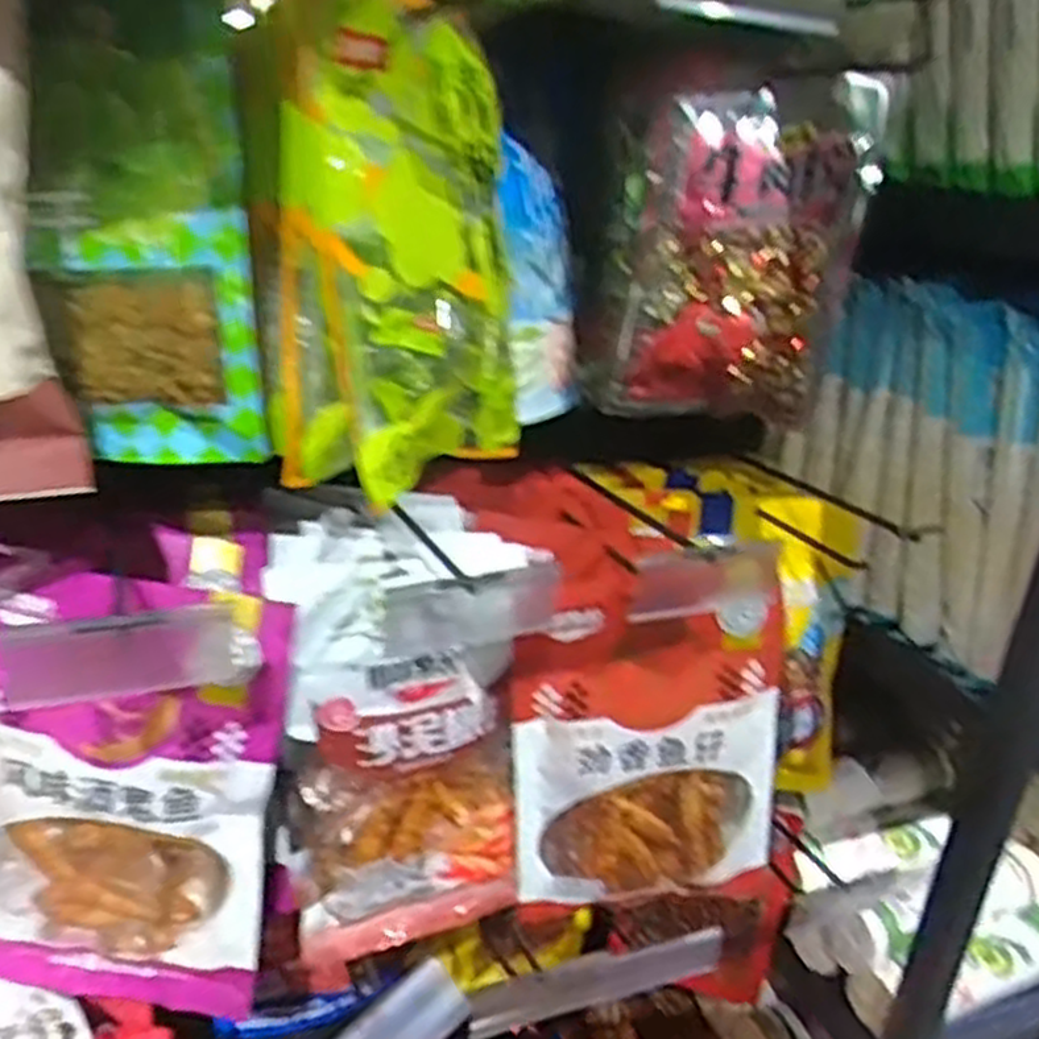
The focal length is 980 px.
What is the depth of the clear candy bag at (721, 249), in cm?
71.1
